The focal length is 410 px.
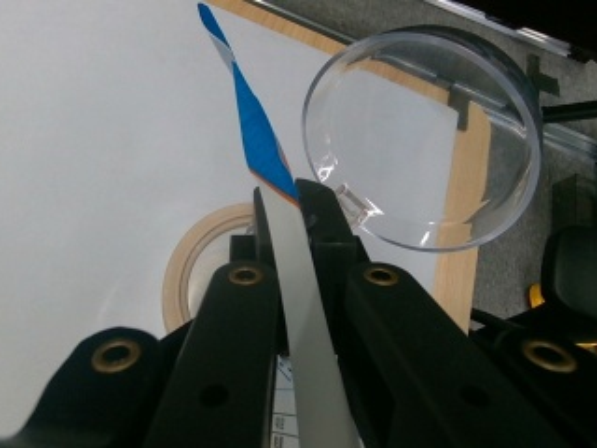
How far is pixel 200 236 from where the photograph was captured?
164 millimetres

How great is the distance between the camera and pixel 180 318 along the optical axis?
5.99 inches

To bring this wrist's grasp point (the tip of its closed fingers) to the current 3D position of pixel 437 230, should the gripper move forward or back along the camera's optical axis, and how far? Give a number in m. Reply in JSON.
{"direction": "forward", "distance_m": 0.044}

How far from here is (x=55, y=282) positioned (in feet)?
0.736

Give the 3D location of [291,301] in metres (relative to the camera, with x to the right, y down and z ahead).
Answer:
(-0.002, 0.016, 0.084)

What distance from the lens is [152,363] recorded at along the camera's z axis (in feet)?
0.193

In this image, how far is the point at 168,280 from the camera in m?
0.156

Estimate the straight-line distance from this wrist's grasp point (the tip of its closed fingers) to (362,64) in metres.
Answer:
0.059

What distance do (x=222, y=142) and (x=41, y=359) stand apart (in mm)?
176

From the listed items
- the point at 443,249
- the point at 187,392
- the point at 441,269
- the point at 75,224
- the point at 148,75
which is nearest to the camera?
the point at 187,392

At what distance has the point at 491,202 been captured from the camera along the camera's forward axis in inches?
5.49

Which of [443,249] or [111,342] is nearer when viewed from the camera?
[111,342]

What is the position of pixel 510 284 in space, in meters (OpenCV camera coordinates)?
(0.565, 0.163, 1.137)

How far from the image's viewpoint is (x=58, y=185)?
24.2cm

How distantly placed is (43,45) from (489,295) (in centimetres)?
111.9

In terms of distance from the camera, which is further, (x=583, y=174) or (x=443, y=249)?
(x=583, y=174)

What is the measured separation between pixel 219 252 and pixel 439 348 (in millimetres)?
120

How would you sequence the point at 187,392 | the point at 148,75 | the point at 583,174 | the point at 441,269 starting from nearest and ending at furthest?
the point at 187,392 < the point at 148,75 < the point at 441,269 < the point at 583,174

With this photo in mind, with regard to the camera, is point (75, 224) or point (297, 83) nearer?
point (75, 224)

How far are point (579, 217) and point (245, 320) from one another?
148.0 centimetres

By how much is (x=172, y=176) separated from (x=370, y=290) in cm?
21.8

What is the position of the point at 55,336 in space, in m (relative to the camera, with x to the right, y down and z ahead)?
(-0.137, 0.064, 0.216)

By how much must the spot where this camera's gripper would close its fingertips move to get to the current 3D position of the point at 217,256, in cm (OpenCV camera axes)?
(-3.4, 1.2, 5.6)

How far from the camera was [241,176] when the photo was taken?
0.282 m

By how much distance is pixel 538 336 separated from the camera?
70 mm

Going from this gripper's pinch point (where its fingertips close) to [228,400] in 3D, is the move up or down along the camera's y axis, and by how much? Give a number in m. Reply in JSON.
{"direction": "down", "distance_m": 0.021}

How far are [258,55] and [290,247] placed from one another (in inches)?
10.58
